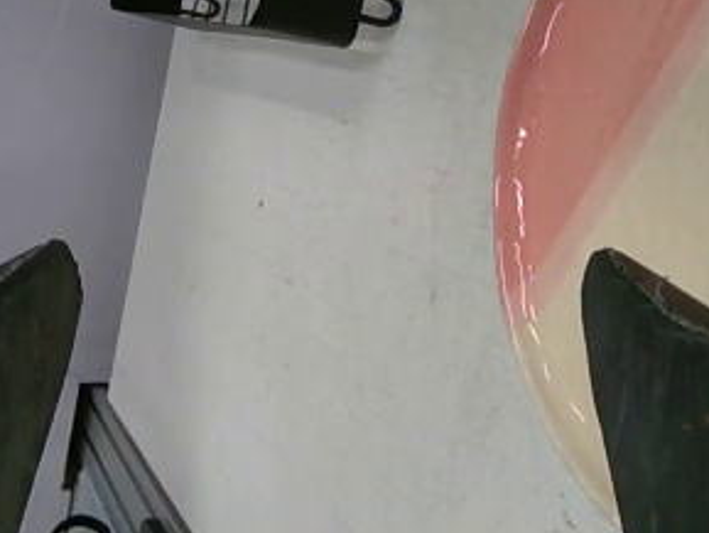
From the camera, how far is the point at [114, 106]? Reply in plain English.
Somewhere near 32.2 inches.
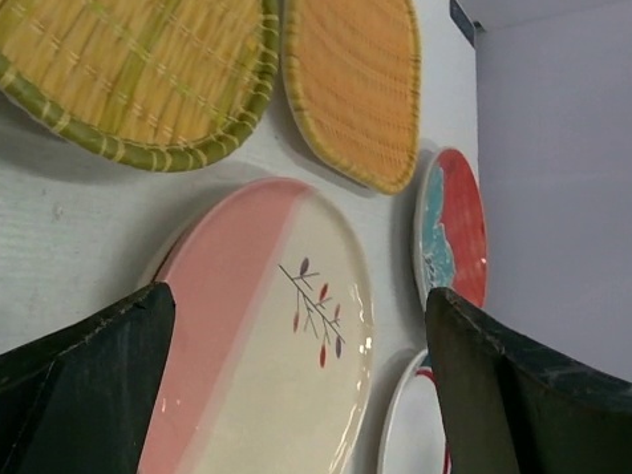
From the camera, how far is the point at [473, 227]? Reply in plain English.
Somewhere near 24.6 inches.
